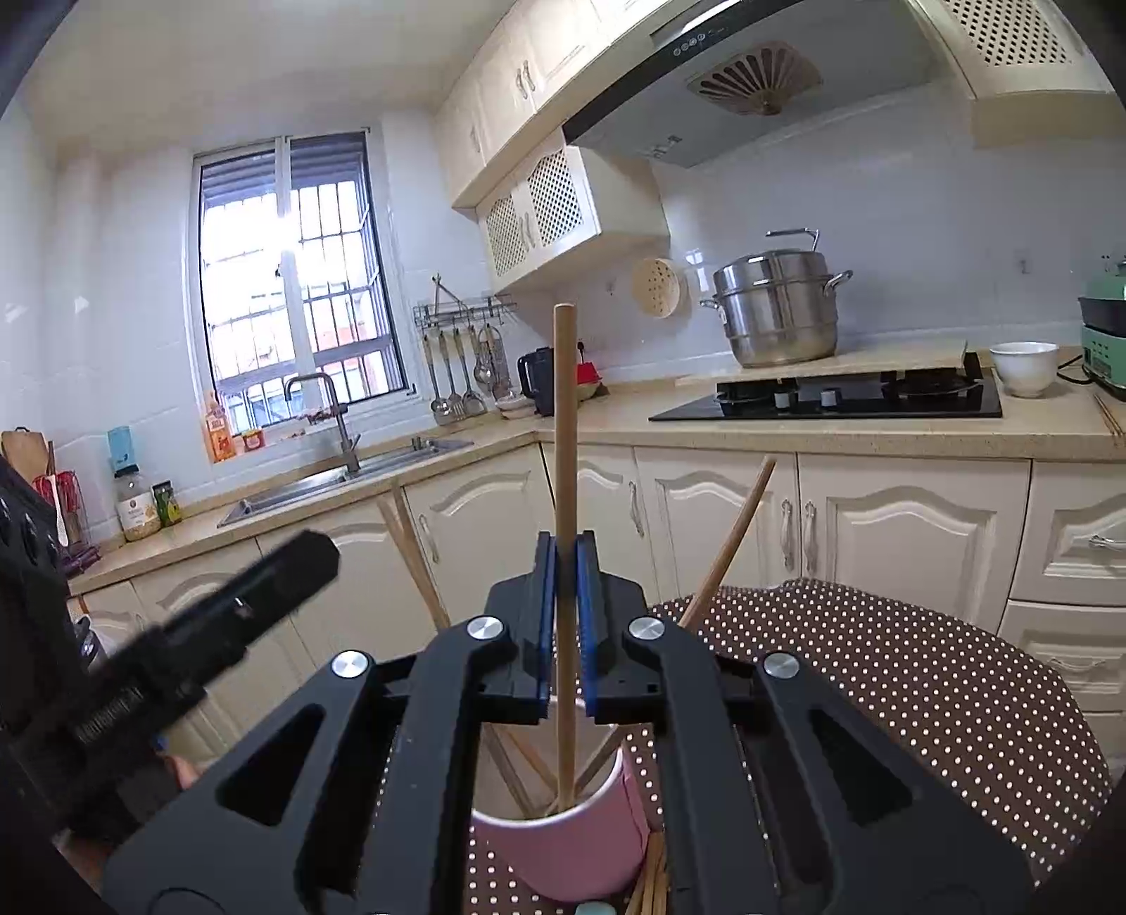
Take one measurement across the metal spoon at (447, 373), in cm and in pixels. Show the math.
Real size ≈ 33.2 cm
Edge pixels: (438, 338), (459, 416)
Size in pixels = sqrt((459 - 438)^2 + (416 - 338)^2) = 81 px
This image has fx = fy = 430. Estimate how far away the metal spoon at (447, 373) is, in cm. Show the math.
Distance from the camera = focal length * real size / size in pixels = 430 * 33.2 / 81 = 176.2 cm
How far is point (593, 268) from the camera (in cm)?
164.4
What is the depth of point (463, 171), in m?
1.516
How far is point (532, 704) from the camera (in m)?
0.061
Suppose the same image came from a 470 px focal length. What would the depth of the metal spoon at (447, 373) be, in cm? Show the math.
Distance from the camera = focal length * real size / size in pixels = 470 * 33.2 / 81 = 192.6 cm
